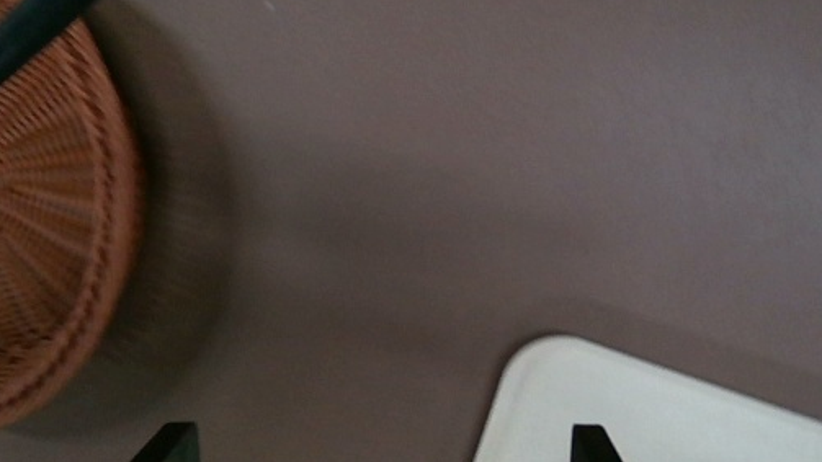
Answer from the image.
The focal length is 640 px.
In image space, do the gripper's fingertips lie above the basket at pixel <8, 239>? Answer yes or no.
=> no
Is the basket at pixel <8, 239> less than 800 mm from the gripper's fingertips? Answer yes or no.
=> yes
